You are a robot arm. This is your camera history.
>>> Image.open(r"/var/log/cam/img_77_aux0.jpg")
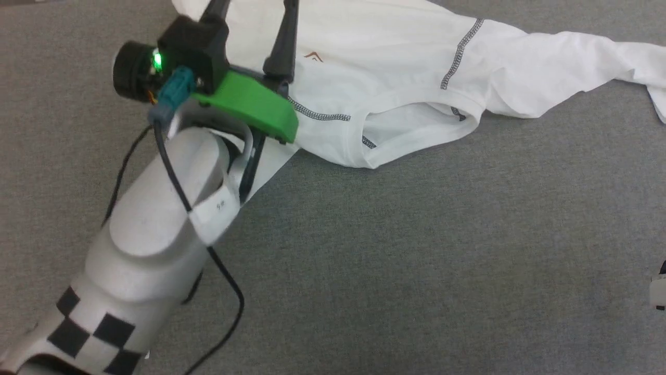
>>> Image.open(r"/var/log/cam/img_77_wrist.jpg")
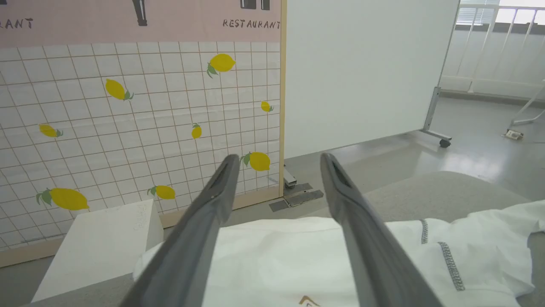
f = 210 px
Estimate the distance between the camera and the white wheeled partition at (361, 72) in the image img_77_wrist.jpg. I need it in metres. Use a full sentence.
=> Looking through the camera, the white wheeled partition at (361, 72) in the image img_77_wrist.jpg is about 1.015 meters away.
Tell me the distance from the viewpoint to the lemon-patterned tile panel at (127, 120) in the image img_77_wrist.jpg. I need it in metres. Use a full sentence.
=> The estimated depth of the lemon-patterned tile panel at (127, 120) in the image img_77_wrist.jpg from the camera is 0.567 meters.
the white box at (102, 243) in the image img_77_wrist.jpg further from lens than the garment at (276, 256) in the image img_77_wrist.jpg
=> Yes
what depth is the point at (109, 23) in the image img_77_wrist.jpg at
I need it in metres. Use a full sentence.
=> The depth of the point at (109, 23) in the image img_77_wrist.jpg is 0.473 meters.
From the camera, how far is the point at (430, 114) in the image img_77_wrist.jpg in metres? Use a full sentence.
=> The depth of the point at (430, 114) in the image img_77_wrist.jpg is 1.341 meters.
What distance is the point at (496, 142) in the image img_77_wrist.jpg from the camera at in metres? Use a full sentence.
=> Seen from the camera, the point at (496, 142) in the image img_77_wrist.jpg lies at a depth of 1.355 meters.
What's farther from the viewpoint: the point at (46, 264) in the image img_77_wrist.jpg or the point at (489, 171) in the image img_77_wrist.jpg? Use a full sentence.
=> Checking the point at (46, 264) in the image img_77_wrist.jpg against the point at (489, 171) in the image img_77_wrist.jpg, the farther from the camera turns out to be the point at (489, 171) in the image img_77_wrist.jpg.
